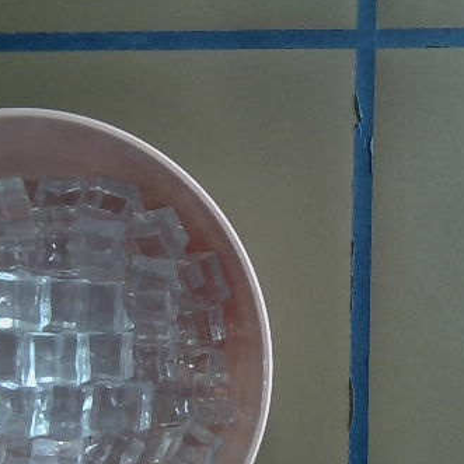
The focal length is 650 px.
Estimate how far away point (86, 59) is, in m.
0.352
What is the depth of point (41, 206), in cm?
30.5
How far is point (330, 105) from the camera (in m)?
0.345
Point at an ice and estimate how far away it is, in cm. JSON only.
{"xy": [52, 358], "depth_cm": 29.7}
